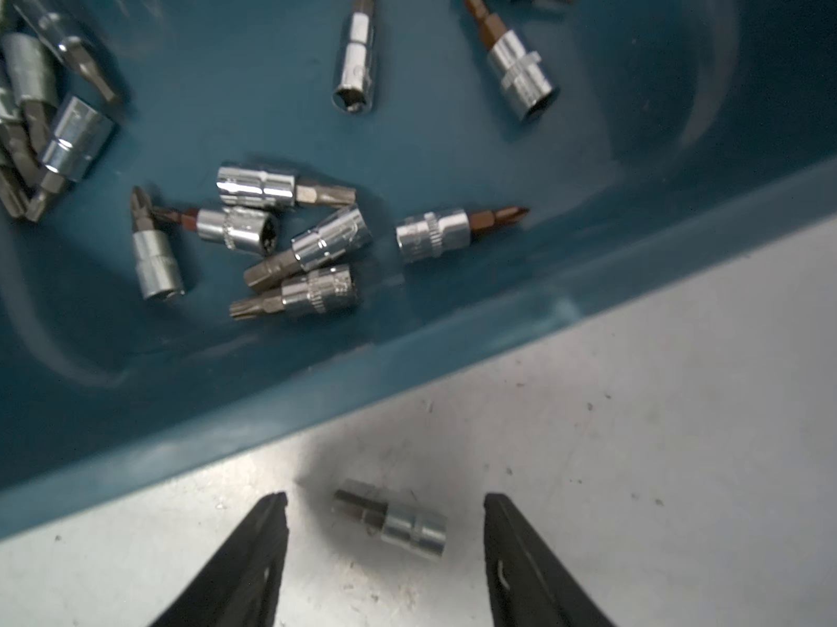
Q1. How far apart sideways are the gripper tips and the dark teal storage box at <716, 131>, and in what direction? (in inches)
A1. 4 to the right

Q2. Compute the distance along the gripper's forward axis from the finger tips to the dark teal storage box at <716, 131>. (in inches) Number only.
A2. 2

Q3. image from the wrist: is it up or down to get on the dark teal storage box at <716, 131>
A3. up

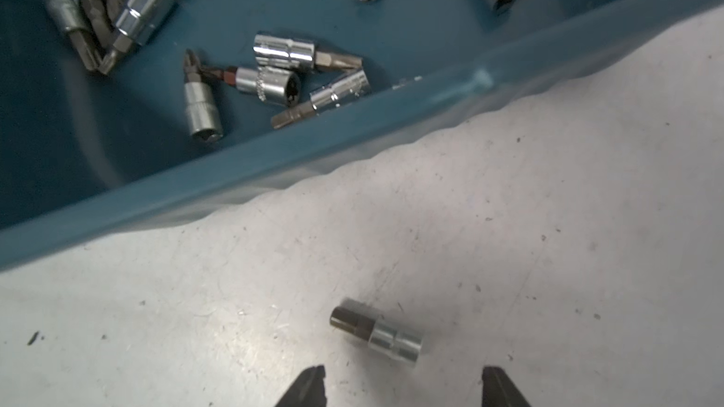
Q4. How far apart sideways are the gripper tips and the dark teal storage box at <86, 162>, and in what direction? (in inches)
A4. 5 to the left

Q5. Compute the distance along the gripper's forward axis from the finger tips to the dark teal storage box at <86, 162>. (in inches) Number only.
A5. 2

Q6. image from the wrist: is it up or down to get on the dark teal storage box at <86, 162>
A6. up

